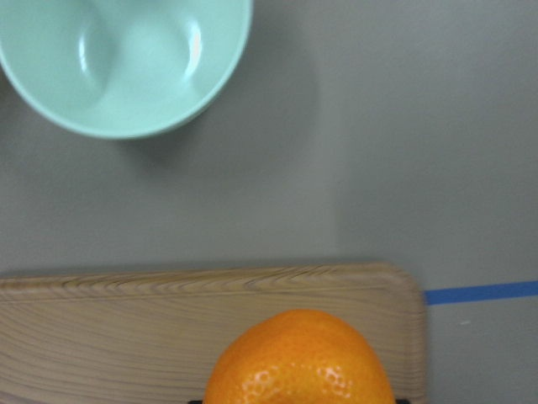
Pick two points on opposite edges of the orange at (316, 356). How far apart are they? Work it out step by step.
Real size ~ 6.3 cm
Edge pixels: (220, 356), (376, 356)
Size in the image = 376 - 220 = 156 px
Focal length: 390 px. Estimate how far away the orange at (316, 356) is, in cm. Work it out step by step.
Distance = focal length * real size / size in the image = 390 * 6.3 / 156 = 15.8 cm
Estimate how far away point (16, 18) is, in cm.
21.6
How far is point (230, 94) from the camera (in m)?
0.271
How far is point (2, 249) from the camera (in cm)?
26.3
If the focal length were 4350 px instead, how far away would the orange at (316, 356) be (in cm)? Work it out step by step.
Distance = focal length * real size / size in the image = 4350 * 6.3 / 156 = 175.7 cm
